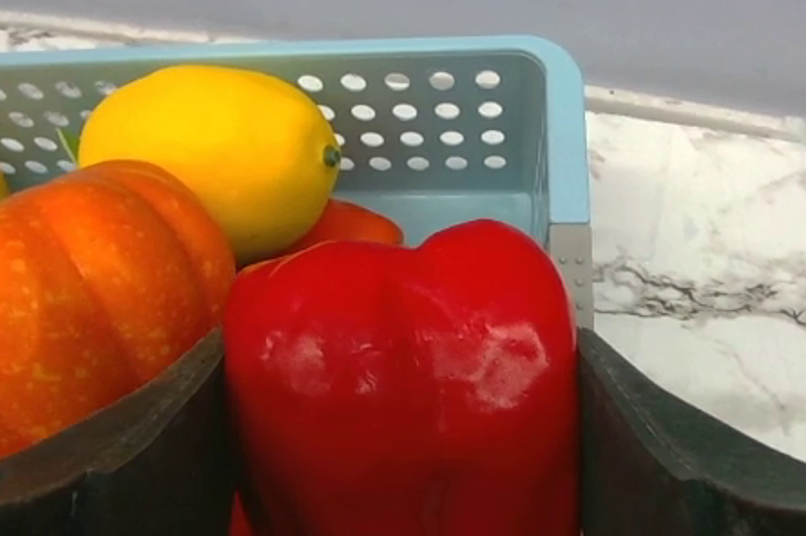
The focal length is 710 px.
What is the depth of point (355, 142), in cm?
26.4
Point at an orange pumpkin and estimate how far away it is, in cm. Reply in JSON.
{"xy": [17, 314], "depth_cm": 13.2}
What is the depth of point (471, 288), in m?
0.117
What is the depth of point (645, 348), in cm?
26.0
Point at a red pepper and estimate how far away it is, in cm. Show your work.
Pixel: (404, 402)
Endpoints: (250, 474), (577, 446)
Apparent size = √((577 - 250)² + (474 - 446)²) = 328 px
True size ≈ 5.5 cm
Depth = focal length × true size / apparent size = 710 × 5.5 / 328 = 11.9 cm
